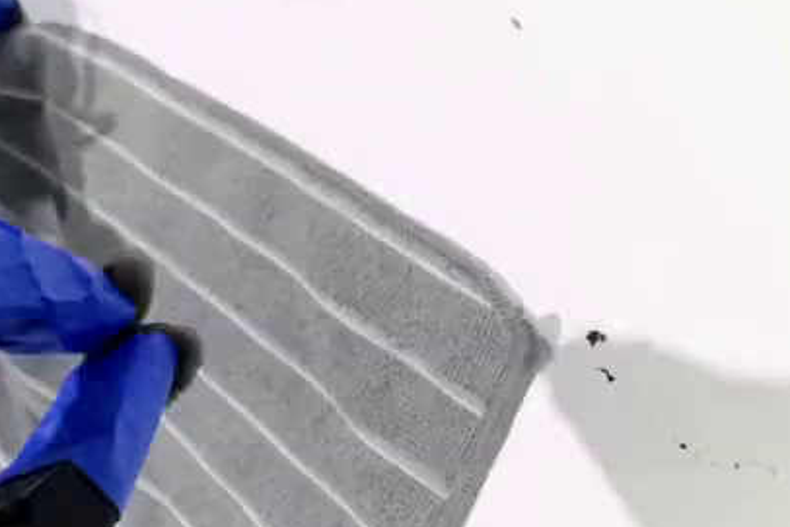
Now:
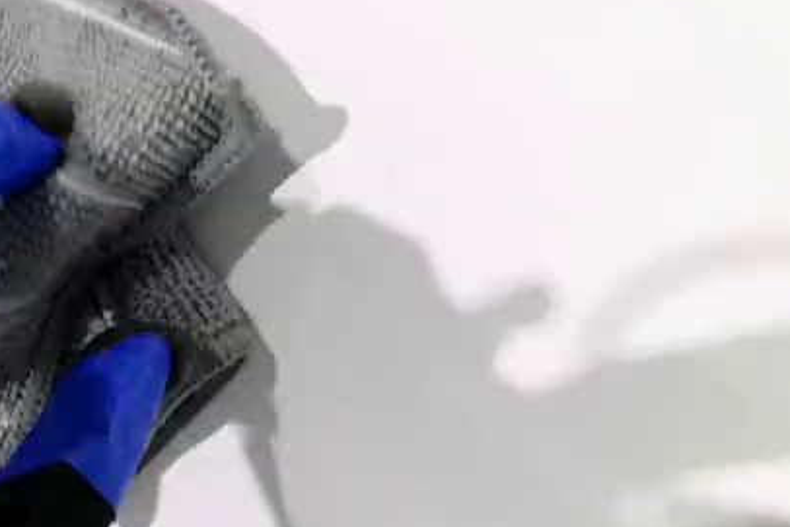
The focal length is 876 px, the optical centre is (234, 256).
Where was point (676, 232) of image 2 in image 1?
out of view
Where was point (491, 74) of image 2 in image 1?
out of view
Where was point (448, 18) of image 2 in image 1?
out of view
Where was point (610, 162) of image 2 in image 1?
out of view
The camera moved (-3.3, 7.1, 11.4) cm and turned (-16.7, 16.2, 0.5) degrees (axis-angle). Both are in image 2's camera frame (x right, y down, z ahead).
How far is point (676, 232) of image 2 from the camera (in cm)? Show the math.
Match in image 1: out of view, so can't triangulate
Estimated depth ≈ 12.0 cm
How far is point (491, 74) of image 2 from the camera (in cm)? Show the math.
Match in image 1: out of view, so can't triangulate
Estimated depth ≈ 12.4 cm
